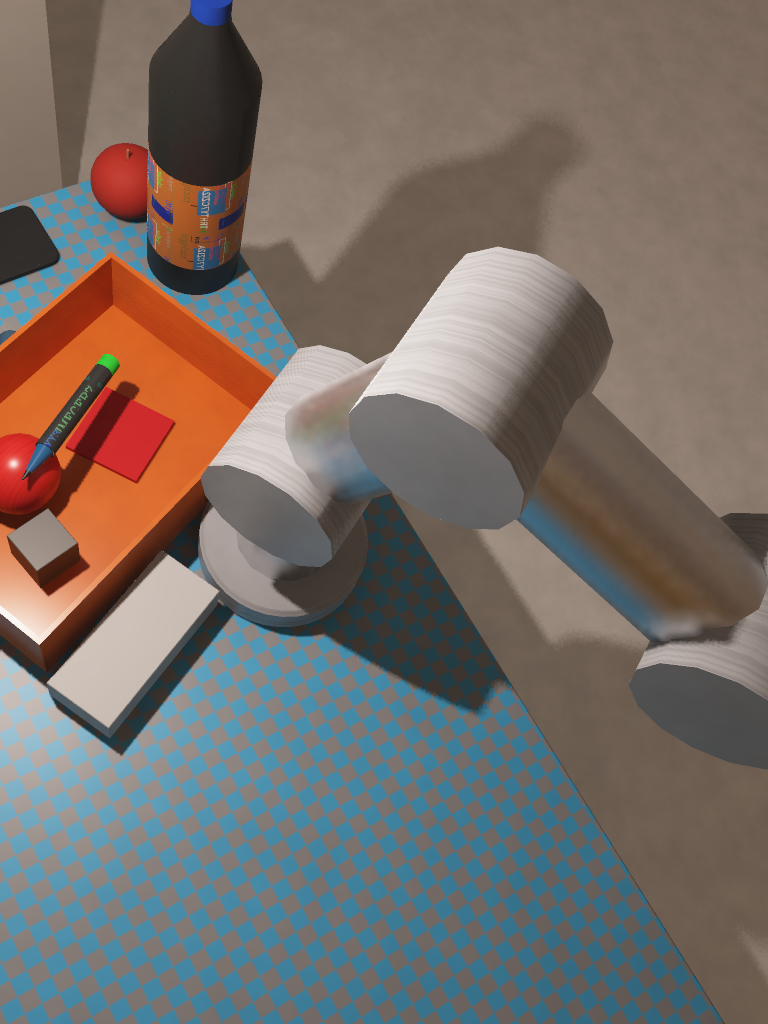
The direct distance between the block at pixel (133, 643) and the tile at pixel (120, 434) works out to 20.2 cm.
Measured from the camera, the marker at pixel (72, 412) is 89.5 cm away.
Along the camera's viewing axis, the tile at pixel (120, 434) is 96.9 cm out.
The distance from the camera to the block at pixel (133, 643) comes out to 86.8 cm.
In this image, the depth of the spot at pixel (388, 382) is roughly 58.2 cm.
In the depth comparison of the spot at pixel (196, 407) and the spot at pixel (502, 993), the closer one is the spot at pixel (502, 993).
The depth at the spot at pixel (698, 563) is 63.3 cm.
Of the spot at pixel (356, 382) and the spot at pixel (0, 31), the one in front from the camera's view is the spot at pixel (356, 382).
